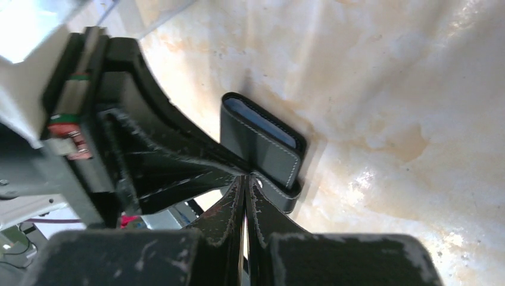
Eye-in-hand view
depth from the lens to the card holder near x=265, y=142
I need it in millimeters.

177 mm

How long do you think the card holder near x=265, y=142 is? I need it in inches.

3.4 in

